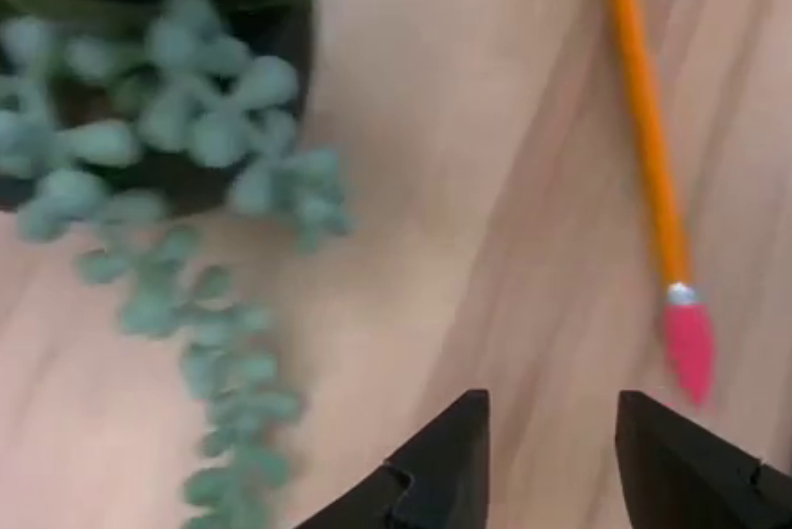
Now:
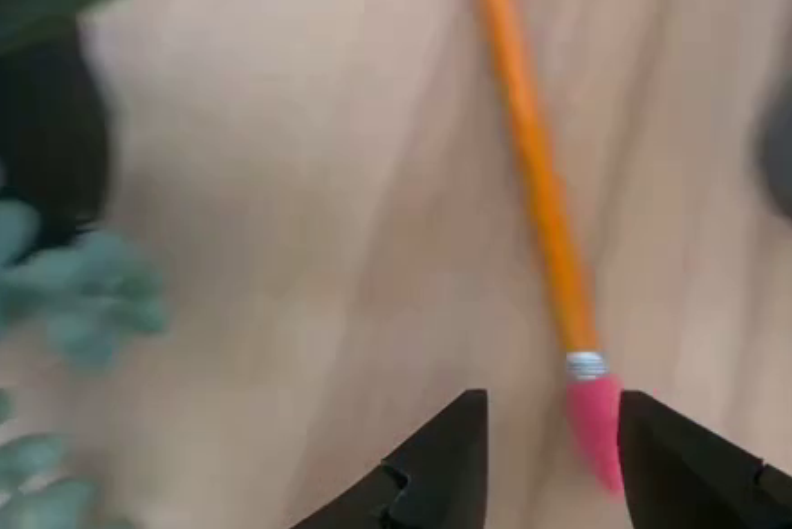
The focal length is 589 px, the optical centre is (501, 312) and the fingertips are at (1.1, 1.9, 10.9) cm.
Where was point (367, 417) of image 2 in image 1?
[492, 326]
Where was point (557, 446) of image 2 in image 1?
[653, 362]
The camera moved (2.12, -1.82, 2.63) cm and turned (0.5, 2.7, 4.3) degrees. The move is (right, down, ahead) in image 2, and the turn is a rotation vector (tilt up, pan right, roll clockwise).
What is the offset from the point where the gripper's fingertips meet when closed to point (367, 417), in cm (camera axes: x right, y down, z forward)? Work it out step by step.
In image 1: (492, 326)
Lens distortion: small
Without the rotation = (492, 326) rotated by (-0.5, -2.7, -4.3) degrees = (465, 333)
Shift in x = 465 - 367 = 98 px
Pixels from centre = 465 - 501 = -36 px
Depth = (focal length × move right - pixels from centre × move ahead) / shift = (589 × 2.12 - (-36) × 2.63) / 98 = (1248.68 - (-94.68)) / 98 = 1343.36 / 98 = 13.7 cm
Right of the camera = (x - centre x) × depth / focal length = (367 - 501) × 13.7 / 589 = -3.1 cm
Down from the camera = (y - centre y) × depth / focal length = (417 - 312) × 13.7 / 589 = 2.4 cm
Offset = (right, down, depth) - fingertips = (-3.1, 2.4, 13.7) - (1.1, 1.9, 10.9) = (-4.2, 0.5, 2.8) cm
Would the fingertips close on that exact spot? no
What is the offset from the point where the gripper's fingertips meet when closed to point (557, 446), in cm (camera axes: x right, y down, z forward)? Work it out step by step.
In image 1: (653, 362)
Lens distortion: small
Without the rotation = (653, 362) rotated by (-0.5, -2.7, -4.3) degrees = (627, 356)
Shift in y = 356 - 446 = -90 px
Pixels from centre = 356 - 312 = 44 px
Depth = (focal length × move down - pixels from centre × move ahead) / shift = (589 × (-1.82) - 44 × 2.63) / (-90) = (-1071.98 - 115.72) / (-90) = -1187.7 / (-90) = 13.2 cm
Right of the camera = (x - centre x) × depth / focal length = (557 - 501) × 13.2 / 589 = 1.3 cm
Down from the camera = (y - centre y) × depth / focal length = (446 - 312) × 13.2 / 589 = 3.0 cm
Offset = (right, down, depth) - fingertips = (1.3, 3.0, 13.2) - (1.1, 1.9, 10.9) = (0.2, 1.1, 2.3) cm
Would the fingertips close on that exact spot? no
